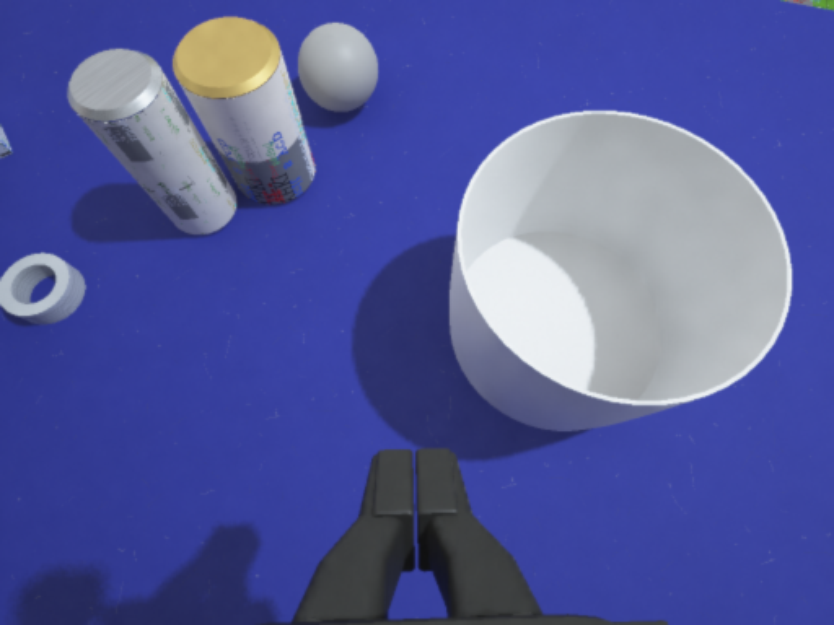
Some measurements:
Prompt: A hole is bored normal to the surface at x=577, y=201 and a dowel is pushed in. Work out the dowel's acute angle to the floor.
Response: 3°

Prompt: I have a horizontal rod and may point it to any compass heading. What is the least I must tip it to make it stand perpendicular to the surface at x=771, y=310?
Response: 0°

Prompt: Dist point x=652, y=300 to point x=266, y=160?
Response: 30.2 cm

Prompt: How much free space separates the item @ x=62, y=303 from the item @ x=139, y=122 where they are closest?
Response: 7.9 cm

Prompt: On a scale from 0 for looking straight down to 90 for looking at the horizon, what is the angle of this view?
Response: 21°

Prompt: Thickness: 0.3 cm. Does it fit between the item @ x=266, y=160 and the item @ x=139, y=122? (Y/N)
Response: Y

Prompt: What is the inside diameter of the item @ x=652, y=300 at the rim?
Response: 16.1 cm

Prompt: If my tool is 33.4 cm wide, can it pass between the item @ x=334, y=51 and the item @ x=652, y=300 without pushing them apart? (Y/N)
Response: N

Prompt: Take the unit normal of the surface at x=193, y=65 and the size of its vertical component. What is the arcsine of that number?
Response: 90°

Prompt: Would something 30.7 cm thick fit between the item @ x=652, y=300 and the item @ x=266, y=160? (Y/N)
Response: N

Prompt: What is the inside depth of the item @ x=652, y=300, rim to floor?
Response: 12.3 cm

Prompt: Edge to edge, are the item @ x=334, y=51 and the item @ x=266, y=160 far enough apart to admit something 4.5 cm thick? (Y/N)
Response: N

